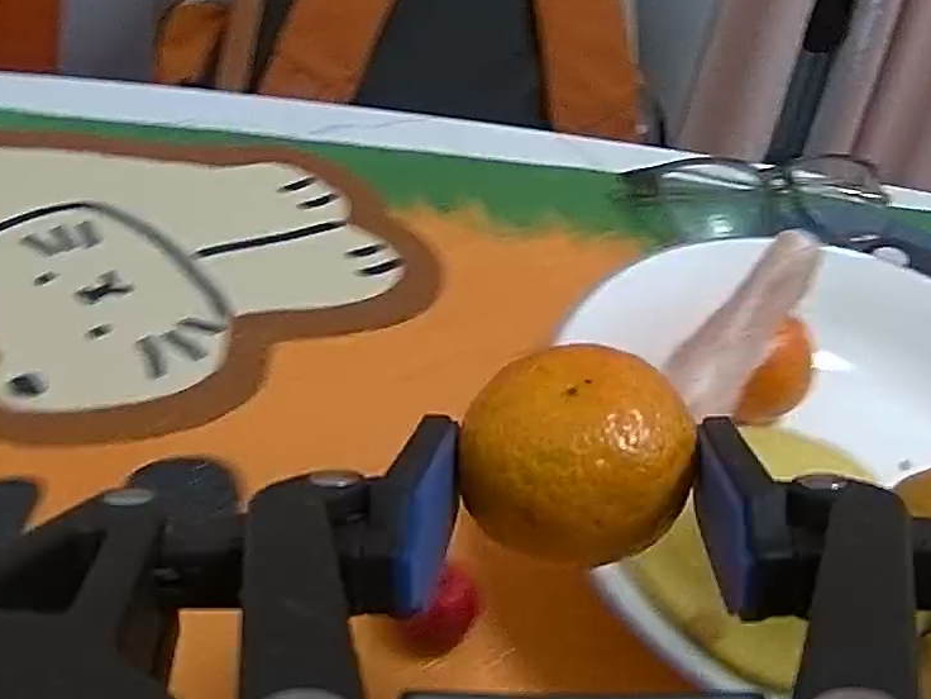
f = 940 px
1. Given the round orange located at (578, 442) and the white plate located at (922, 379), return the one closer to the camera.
round orange
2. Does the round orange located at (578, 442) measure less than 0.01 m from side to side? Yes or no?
No
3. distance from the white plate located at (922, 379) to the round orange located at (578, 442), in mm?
241
